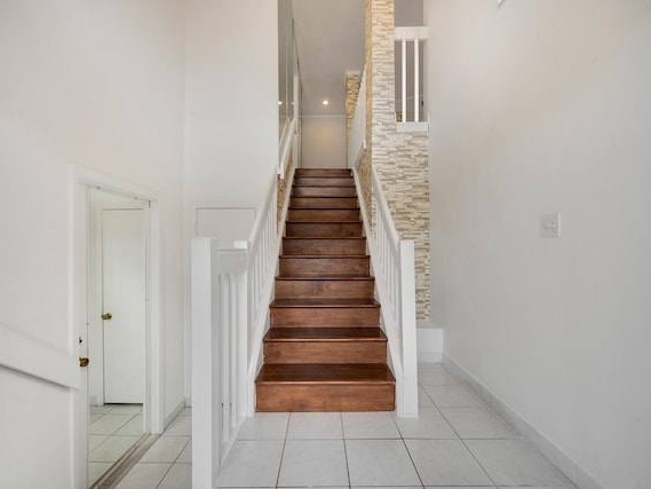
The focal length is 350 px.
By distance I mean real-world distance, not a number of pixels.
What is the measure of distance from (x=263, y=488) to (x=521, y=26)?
2.87 meters

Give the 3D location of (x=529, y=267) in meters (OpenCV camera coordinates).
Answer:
(1.17, 0.13, 2.03)

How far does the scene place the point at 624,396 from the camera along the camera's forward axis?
4.60ft

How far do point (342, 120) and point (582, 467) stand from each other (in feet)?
28.0

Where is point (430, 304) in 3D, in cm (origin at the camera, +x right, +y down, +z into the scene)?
(115, 65, 386)

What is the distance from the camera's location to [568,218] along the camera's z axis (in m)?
1.71

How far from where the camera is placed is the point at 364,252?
3929 mm

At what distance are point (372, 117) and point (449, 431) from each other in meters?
3.03

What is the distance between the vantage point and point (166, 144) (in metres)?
3.28

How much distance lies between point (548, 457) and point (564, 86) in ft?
6.17

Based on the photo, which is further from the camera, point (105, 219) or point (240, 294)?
point (105, 219)

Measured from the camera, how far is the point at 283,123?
427 centimetres

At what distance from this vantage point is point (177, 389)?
3.36m

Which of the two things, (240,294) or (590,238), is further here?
(240,294)

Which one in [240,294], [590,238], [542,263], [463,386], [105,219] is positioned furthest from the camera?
[105,219]

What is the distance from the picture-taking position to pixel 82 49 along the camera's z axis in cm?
214

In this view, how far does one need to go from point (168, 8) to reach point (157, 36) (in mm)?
438

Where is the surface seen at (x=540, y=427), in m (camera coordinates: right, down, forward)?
(1.17, 1.00, 1.93)

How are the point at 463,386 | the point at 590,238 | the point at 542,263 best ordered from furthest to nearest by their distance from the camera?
the point at 463,386 > the point at 542,263 > the point at 590,238

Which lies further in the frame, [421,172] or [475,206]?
[421,172]

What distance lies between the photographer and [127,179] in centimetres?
261

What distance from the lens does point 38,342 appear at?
1.77 m

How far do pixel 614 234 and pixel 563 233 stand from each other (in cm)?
30
